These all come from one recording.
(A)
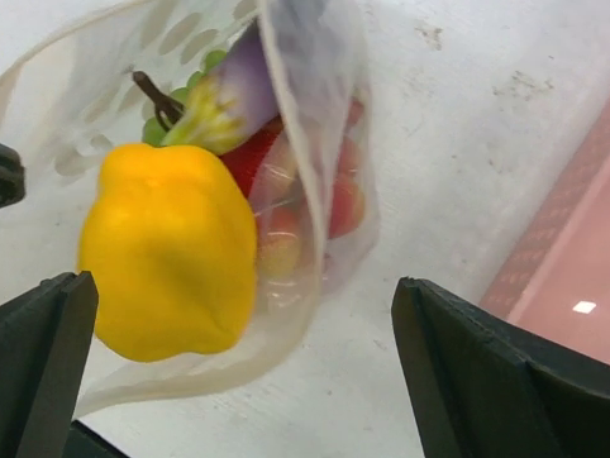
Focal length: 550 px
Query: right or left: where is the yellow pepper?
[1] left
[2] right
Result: 1
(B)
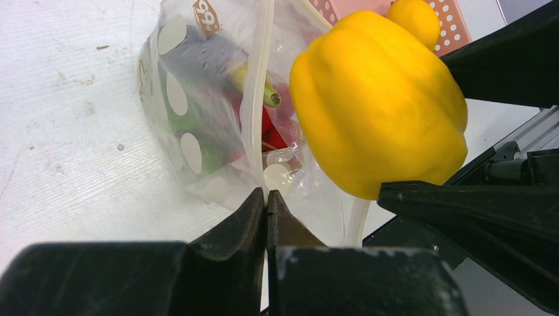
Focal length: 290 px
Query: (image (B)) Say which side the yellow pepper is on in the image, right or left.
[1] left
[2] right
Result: 2
